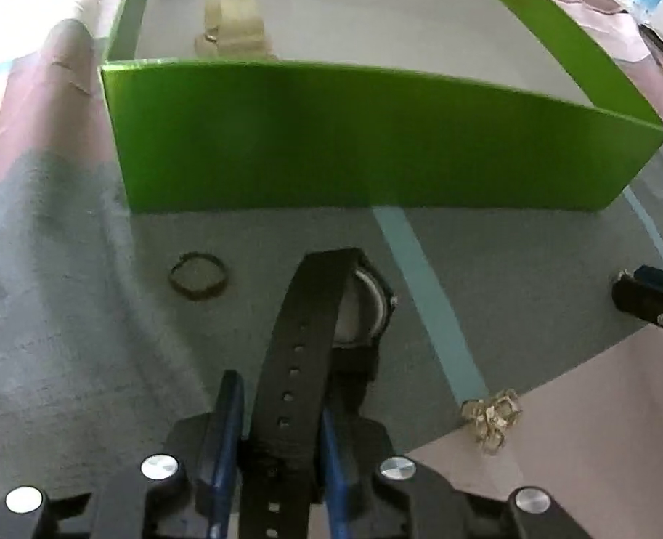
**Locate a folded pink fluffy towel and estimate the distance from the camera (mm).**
not found

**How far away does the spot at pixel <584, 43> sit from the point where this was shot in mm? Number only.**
235

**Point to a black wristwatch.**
<313, 347>

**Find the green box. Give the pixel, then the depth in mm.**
<378, 151>, 167 mm

